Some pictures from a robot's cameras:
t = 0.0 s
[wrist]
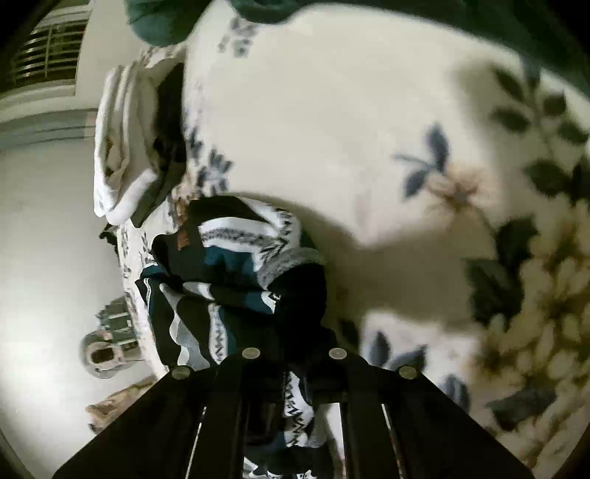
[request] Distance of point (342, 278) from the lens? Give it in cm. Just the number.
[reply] 11.0
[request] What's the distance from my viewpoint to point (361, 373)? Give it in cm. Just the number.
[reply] 6.7
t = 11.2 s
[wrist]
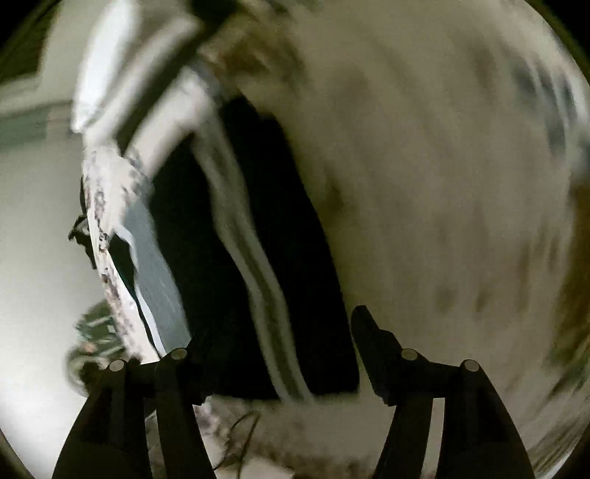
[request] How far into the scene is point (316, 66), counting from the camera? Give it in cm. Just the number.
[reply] 11.5
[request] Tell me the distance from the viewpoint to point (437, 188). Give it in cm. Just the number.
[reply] 9.9
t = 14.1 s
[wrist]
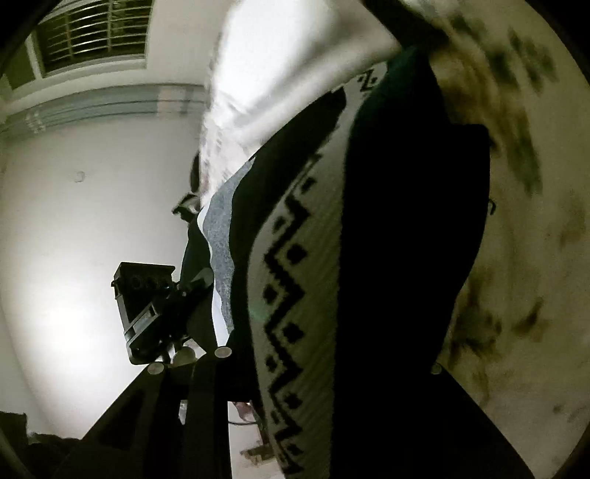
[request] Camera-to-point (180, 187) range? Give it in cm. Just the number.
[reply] 175.8
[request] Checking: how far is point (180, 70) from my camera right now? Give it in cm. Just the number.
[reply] 112.6
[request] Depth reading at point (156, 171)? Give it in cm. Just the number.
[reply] 164.3
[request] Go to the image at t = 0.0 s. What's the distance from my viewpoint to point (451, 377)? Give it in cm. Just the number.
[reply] 7.6
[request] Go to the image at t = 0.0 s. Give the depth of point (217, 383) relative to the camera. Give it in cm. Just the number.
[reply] 6.1
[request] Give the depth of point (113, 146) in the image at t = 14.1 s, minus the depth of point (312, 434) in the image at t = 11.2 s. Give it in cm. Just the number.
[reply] 120.1
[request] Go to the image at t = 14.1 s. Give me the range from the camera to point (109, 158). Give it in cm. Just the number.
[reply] 138.2
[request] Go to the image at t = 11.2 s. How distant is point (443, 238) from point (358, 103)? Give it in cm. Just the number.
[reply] 9.1
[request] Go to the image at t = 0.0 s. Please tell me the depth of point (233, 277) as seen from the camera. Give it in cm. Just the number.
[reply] 13.8
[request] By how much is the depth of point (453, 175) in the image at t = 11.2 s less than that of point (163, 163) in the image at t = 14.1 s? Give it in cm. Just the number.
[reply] 157.5
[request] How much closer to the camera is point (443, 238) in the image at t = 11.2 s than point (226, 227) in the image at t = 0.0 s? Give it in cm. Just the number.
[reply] 2.9
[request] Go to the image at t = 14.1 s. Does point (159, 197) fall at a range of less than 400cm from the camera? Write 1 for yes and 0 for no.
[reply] 1
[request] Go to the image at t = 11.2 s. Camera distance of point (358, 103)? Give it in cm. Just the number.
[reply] 11.0
